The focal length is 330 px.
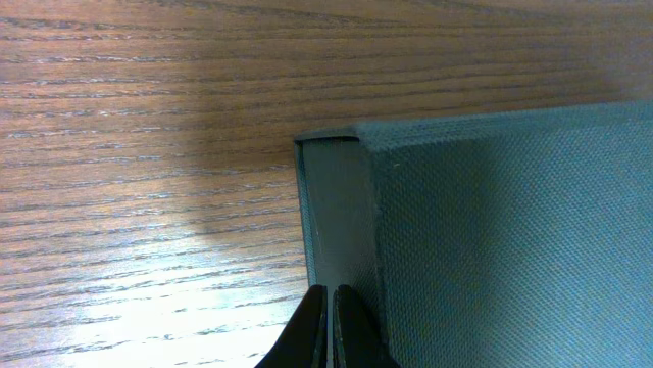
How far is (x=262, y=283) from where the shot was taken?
14.2cm

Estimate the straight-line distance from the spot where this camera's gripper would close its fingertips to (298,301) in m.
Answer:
0.056

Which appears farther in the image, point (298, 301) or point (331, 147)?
point (298, 301)

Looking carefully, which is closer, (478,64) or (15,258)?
(15,258)

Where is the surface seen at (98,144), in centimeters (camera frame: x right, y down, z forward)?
(-8.4, -1.5, 12.0)

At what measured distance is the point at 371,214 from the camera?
73 mm

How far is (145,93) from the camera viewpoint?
0.122 metres

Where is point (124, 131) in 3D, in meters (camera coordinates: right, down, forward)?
(-0.076, -0.020, 0.122)

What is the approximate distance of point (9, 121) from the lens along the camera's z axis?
112 mm

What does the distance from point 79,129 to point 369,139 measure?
0.355 ft

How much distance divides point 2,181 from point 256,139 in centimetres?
8.8

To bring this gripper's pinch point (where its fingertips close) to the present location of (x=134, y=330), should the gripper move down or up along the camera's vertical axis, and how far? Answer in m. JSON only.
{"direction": "down", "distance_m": 0.024}

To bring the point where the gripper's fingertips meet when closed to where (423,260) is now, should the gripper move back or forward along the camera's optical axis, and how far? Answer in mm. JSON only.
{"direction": "back", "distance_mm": 20}

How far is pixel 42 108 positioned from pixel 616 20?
270 mm

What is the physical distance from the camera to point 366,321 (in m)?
0.071

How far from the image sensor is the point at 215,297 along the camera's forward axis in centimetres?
13.7

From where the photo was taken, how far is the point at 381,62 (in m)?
0.145

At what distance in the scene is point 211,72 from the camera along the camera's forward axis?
0.417ft

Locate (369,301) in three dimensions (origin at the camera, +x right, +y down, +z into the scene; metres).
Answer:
(0.010, 0.027, 0.078)

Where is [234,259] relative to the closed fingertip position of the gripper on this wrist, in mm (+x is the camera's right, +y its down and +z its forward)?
(-39, -3, 42)

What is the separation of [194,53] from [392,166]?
95 millimetres

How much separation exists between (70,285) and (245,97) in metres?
0.096

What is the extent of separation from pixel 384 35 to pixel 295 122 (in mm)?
55

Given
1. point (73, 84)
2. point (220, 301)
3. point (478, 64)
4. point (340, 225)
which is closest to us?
point (340, 225)

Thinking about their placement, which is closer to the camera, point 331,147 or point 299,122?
point 331,147

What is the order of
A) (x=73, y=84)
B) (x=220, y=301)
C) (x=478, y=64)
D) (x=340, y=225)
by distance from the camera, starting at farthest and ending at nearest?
1. (x=478, y=64)
2. (x=220, y=301)
3. (x=73, y=84)
4. (x=340, y=225)

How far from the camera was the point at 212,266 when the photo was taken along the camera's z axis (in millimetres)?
135
